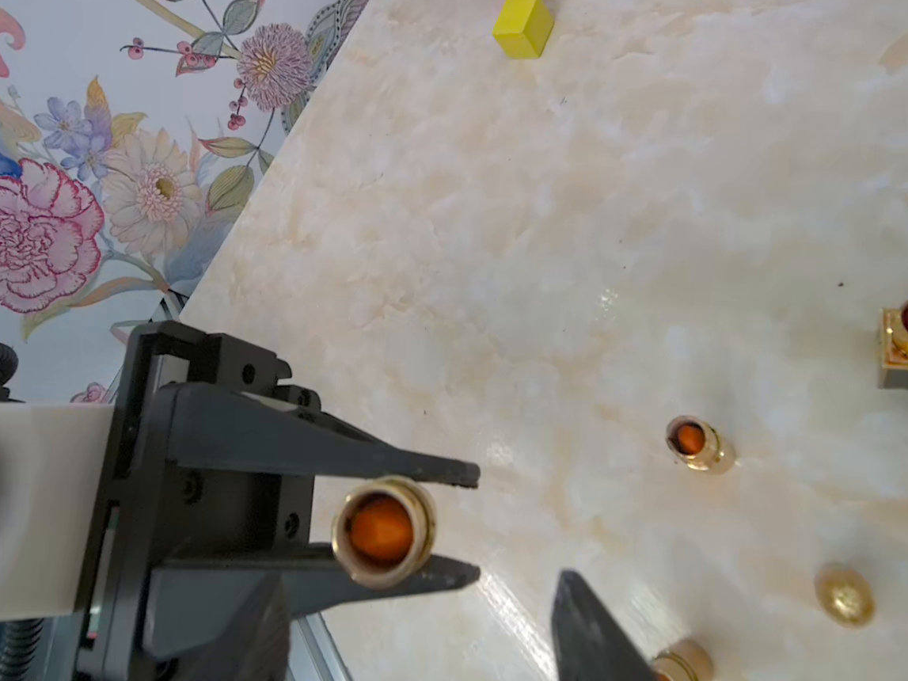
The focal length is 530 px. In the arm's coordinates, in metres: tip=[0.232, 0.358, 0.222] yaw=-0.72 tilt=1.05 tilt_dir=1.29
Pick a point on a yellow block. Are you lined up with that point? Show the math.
Yellow block: pixel (523, 27)
Spot straight below the gripper: (689, 593)
Offset right in the picture ≈ -0.037 m
Offset up in the picture ≈ 0.336 m
Picture right, in the arm's axes = (cos(yaw), sin(yaw)) = (cos(-0.72), sin(-0.72)) = (0.752, -0.659)
Picture up, in the arm's axes = (-sin(yaw), cos(yaw)) = (0.659, 0.752)
Move = offset right * picture right + offset up * picture up = -0.037 * (0.752, -0.659) + 0.336 * (0.659, 0.752) = (0.194, 0.277) m
Goal = tip + move = (0.232, 0.358) + (0.194, 0.277) = (0.426, 0.635) m
Length of the move = sqrt(0.194^2 + 0.277^2) = 0.338 m
Lined up (within 0.02 m)? 0.338 >= 0.02, so no
